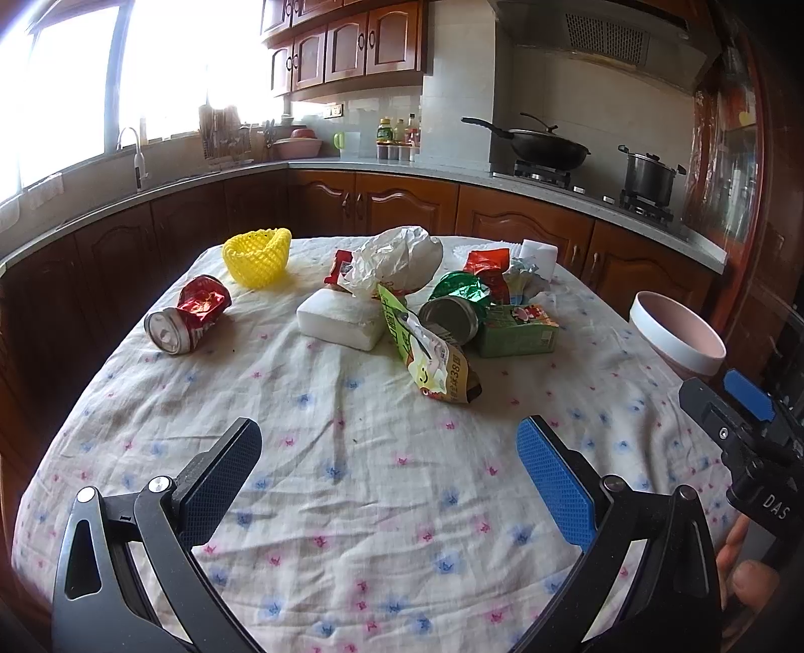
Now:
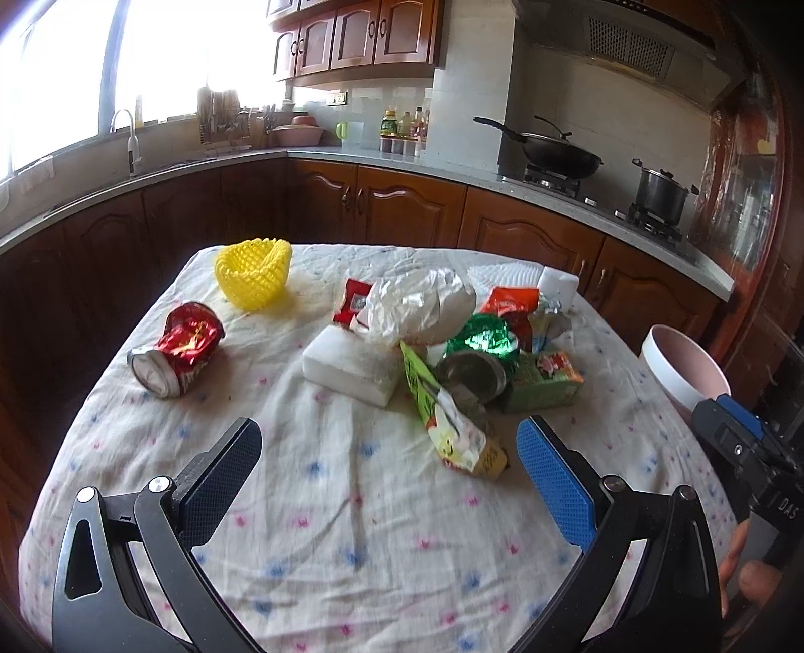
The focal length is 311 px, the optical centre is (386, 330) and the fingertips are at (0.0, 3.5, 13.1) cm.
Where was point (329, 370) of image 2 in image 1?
[320, 320]
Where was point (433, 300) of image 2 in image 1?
[403, 248]
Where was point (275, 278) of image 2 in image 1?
[276, 257]
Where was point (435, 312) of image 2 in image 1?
[405, 258]
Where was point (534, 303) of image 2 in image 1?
[506, 262]
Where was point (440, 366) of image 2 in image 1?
[419, 313]
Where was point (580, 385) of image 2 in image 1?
[556, 330]
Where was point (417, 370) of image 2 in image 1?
[391, 305]
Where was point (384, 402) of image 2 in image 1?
[368, 345]
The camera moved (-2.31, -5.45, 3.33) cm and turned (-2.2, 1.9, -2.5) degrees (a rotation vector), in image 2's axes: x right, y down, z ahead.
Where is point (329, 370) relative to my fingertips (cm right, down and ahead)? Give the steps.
Same point in image 1: (320, 320)
Lens distortion: small
With the camera's turn undone = (320, 320) rotated by (2.2, -1.9, 2.5) degrees = (310, 305)
Shift in y = 305 - 370 = -65 px
Pixels from centre = 305 - 330 = -25 px
Depth = (focal length * move down - pixels from centre * move ahead) / shift = (311 * (-5.45) - (-25) * 3.33) / (-65) = (-1694.95 - (-83.25)) / (-65) = -1611.7 / (-65) = 24.8 cm
Right of the camera = (x - centre x) * depth / focal length = (329 - 386) * 24.8 / 311 = -4.5 cm
Down from the camera = (y - centre y) * depth / focal length = (370 - 330) * 24.8 / 311 = 3.2 cm
From the fingertips = (right, down, depth) - fingertips = (-4.5, 3.2, 24.8) - (0.0, 3.5, 13.1) = (-4.5, -0.3, 11.7) cm
Between the fingers? no
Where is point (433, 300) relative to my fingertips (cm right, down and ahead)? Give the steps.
Same point in image 1: (403, 248)
Lens distortion: small
With the camera's turn undone = (403, 248) rotated by (2.2, -1.9, 2.5) degrees = (397, 236)
Shift in y = 236 - 300 = -64 px
Pixels from centre = 236 - 330 = -94 px
Depth = (focal length * move down - pixels from centre * move ahead) / shift = (311 * (-5.45) - (-94) * 3.33) / (-64) = (-1694.95 - (-313.02)) / (-64) = -1381.93 / (-64) = 21.6 cm
Right of the camera = (x - centre x) * depth / focal length = (433 - 386) * 21.6 / 311 = 3.3 cm
Down from the camera = (y - centre y) * depth / focal length = (300 - 330) * 21.6 / 311 = -2.1 cm
From the fingertips = (right, down, depth) - fingertips = (3.3, -2.1, 21.6) - (0.0, 3.5, 13.1) = (3.3, -5.6, 8.5) cm
Between the fingers? no
